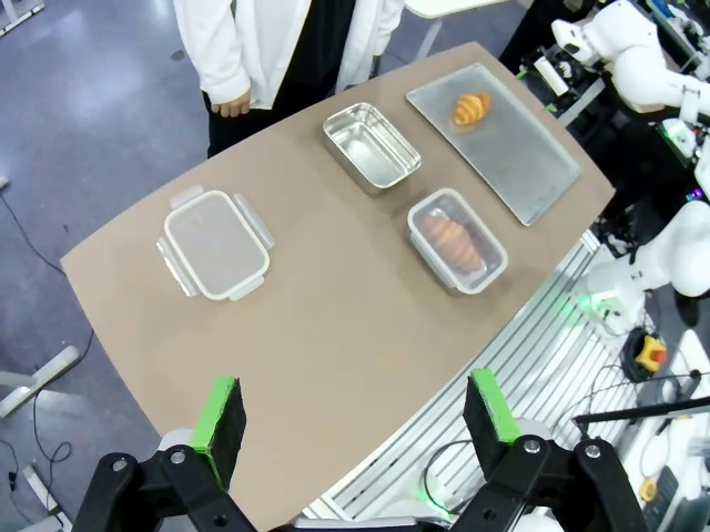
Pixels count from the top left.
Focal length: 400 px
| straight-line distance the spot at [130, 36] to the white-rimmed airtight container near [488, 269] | 2382 mm. |
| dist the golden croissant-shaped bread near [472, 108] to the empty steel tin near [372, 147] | 273 mm. |
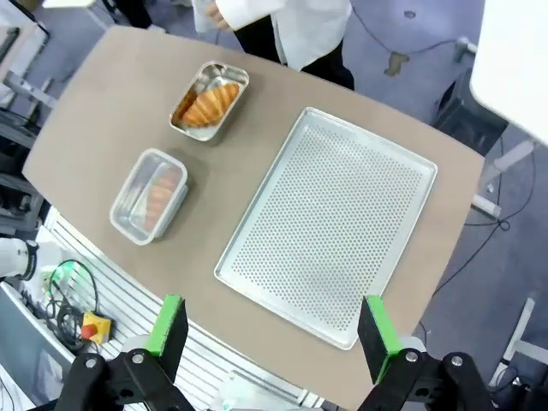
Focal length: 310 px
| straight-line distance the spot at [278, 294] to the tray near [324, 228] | 158 mm. |
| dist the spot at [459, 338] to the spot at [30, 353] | 1864 mm. |
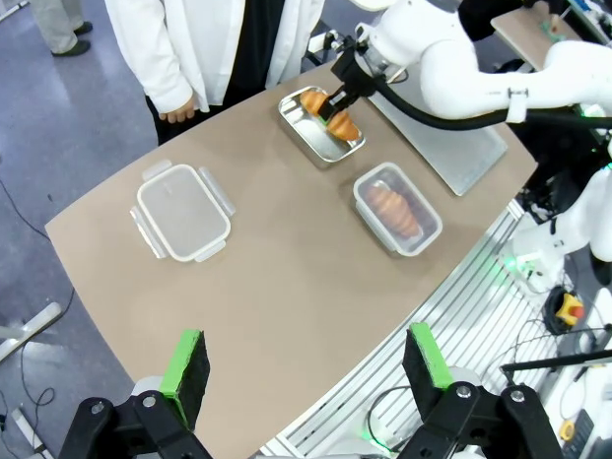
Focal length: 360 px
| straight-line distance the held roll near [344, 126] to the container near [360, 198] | 152 mm. |
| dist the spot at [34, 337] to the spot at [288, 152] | 1474 mm. |
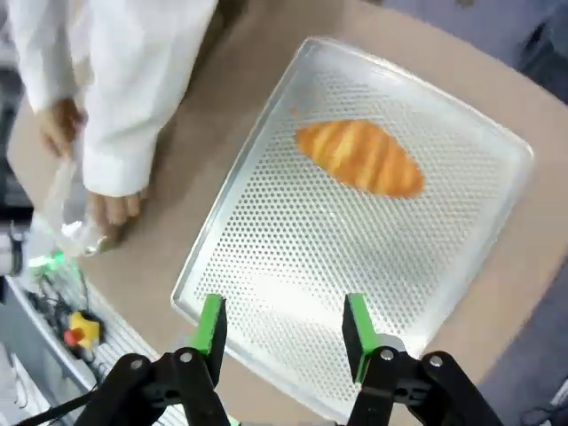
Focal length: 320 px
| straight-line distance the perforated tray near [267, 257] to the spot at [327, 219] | 88 mm. |
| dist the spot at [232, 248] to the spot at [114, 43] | 280 mm. |
